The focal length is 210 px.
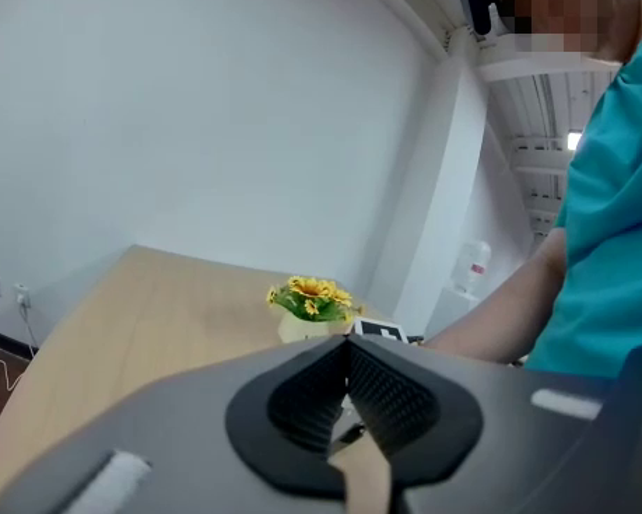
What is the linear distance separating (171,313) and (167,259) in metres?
0.349

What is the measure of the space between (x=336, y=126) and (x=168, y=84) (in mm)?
767

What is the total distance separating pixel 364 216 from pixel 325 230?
0.877 feet

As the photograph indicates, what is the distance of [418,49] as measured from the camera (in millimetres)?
963

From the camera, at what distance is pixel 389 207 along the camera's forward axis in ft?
4.146

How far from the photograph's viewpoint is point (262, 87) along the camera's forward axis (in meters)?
0.721

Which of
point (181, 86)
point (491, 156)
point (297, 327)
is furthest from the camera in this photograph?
point (491, 156)

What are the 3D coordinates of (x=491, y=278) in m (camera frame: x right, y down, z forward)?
(2.663, 0.389, 2.742)

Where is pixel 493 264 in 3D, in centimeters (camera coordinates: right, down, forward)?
(257.4, 16.0, 261.6)

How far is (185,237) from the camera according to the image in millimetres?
788

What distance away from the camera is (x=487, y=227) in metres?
2.194

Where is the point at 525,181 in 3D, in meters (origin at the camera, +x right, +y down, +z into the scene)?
(3.599, -1.261, 2.620)

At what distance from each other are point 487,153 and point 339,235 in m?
2.135

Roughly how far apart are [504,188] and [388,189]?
7.834 ft

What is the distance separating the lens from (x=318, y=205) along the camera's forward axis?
102.6cm

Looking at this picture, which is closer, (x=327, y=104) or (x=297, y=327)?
(x=297, y=327)

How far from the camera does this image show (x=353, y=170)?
105.4 cm

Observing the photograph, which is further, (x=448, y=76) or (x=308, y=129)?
(x=448, y=76)

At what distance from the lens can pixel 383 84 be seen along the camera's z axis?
95.7cm

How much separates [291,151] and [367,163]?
444mm

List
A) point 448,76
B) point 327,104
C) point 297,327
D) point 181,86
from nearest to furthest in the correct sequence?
point 297,327, point 181,86, point 327,104, point 448,76

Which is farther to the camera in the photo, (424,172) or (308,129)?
(424,172)

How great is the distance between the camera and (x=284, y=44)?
0.676 meters
